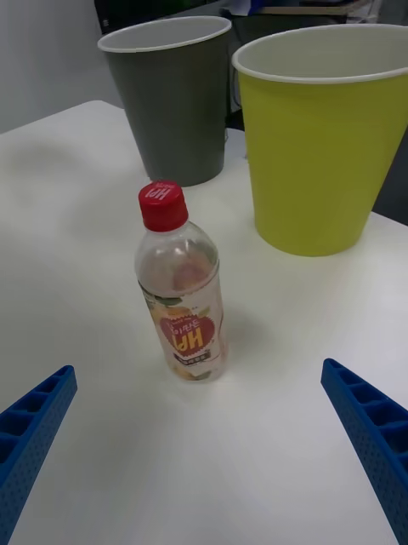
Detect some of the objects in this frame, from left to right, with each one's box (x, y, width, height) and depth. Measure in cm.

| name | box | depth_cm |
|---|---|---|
| dark gray bucket | [98, 16, 133, 170] | 47.8 |
| plastic bottle | [135, 181, 92, 201] | 24.1 |
| yellow-green bucket | [233, 25, 175, 230] | 30.7 |

